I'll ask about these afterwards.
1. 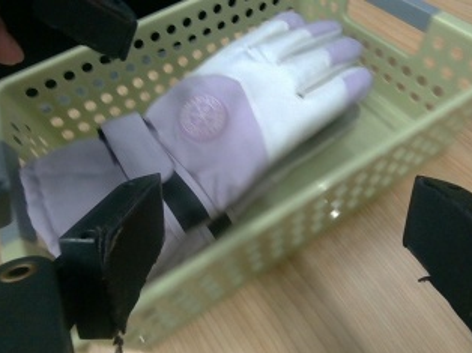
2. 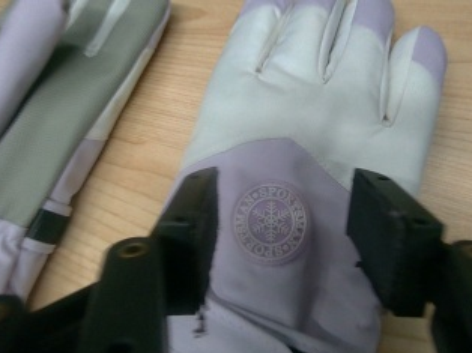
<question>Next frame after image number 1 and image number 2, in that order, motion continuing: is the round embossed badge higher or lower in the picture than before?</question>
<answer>lower</answer>
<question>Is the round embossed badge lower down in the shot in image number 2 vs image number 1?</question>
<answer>yes</answer>
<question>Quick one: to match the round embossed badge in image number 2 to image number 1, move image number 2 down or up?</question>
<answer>up</answer>
